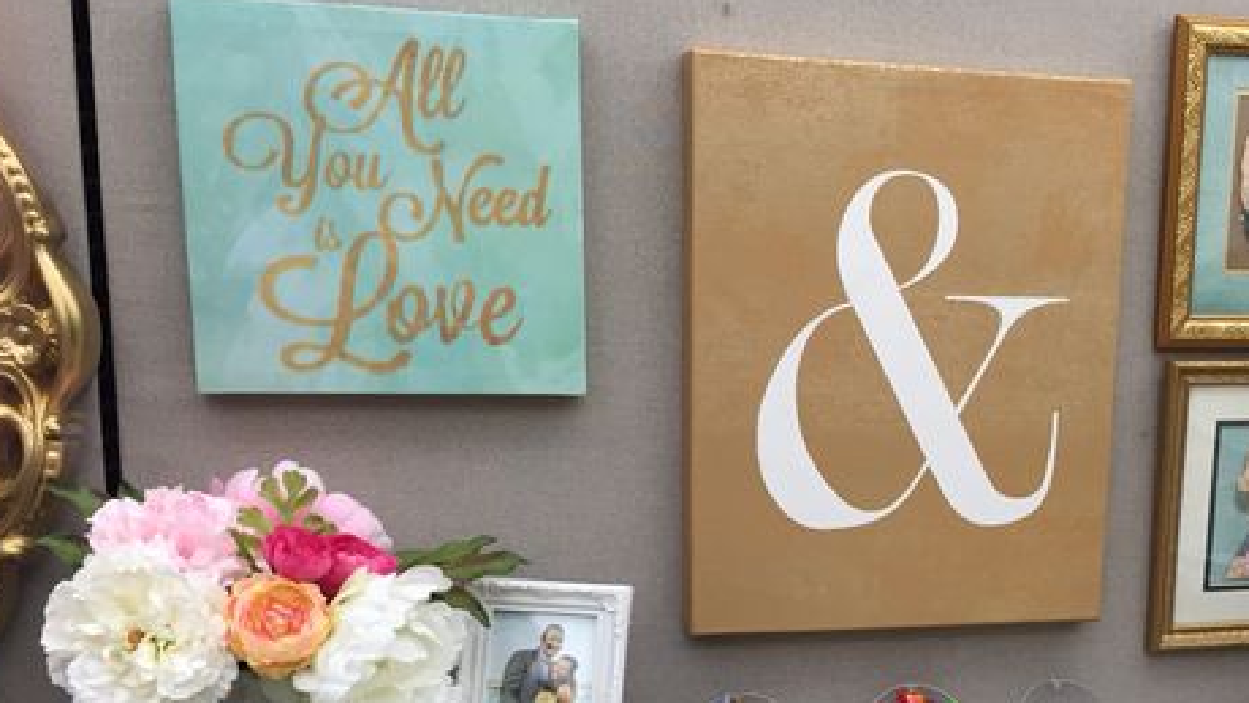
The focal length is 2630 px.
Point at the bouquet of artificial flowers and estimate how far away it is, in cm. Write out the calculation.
Position in the image: (259, 614)
Endpoints: (47, 603), (481, 614)
Span in pixels = √((481 - 47)² + (614 - 603)²) = 434 px
True span ≈ 33.9 cm
Distance = focal length · true span / span in pixels = 2630 · 33.9 / 434 = 205.4 cm
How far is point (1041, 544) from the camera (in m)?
2.472
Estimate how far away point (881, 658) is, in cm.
247.2
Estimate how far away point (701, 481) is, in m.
2.336
